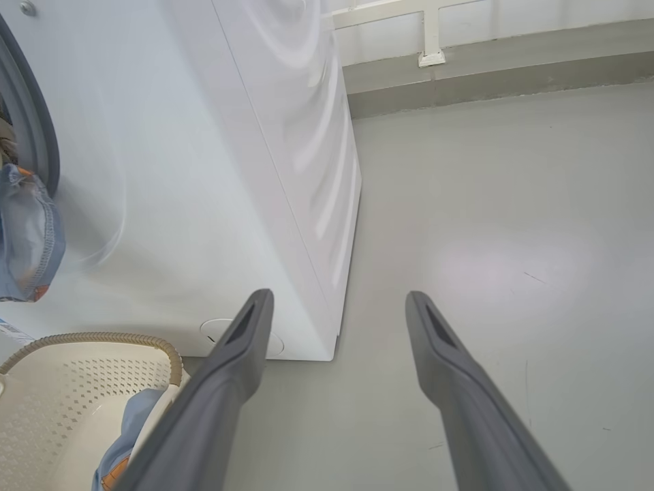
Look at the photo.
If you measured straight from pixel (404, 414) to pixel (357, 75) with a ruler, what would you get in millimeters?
896 mm
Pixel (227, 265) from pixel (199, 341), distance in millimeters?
192 mm
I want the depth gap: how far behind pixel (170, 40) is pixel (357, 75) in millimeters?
785 mm
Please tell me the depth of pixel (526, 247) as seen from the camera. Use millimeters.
481 mm
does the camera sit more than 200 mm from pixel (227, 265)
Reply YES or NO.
YES
